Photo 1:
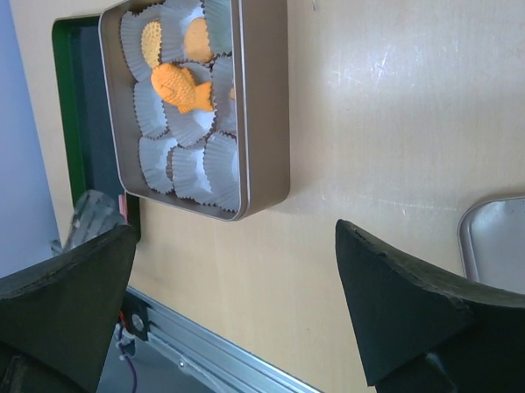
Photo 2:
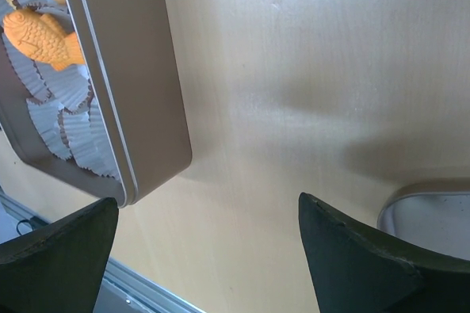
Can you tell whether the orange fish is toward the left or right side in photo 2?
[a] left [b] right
a
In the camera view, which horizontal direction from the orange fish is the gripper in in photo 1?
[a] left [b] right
b
